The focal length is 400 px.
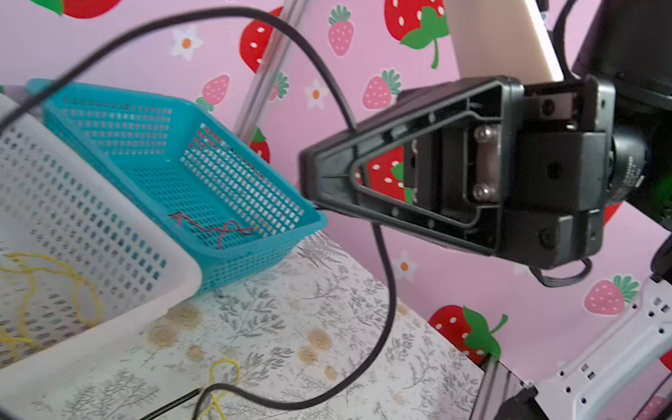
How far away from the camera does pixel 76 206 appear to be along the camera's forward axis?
19.10 inches

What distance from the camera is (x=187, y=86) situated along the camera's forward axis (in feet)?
2.736

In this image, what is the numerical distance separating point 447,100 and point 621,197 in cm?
13.9

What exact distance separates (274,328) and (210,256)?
6.30 inches

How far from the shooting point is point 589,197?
134 mm

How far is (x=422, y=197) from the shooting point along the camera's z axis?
17.5cm

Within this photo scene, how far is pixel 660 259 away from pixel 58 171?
2.168ft

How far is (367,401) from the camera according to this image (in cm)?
54.5

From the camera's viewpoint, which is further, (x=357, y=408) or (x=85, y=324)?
(x=357, y=408)

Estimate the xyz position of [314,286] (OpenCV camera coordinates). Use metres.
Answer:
(-0.029, 0.121, 0.695)

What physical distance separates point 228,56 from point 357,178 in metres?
0.804

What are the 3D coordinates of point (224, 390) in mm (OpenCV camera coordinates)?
(-115, 184, 468)

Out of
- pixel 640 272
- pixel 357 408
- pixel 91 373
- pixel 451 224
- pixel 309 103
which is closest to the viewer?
pixel 451 224

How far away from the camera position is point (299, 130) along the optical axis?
0.943 m

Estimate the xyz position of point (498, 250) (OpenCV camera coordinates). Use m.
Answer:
(0.066, 0.016, 0.154)

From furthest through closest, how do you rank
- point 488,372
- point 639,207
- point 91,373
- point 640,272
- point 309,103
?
point 309,103
point 488,372
point 640,272
point 91,373
point 639,207

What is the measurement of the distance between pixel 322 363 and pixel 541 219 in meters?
0.474

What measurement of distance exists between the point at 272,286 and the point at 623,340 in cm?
47.9

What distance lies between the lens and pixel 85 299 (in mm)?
476

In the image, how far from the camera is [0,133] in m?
0.517

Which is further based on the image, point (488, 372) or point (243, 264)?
point (488, 372)

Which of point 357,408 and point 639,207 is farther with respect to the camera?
point 357,408

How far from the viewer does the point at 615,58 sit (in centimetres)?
17.9
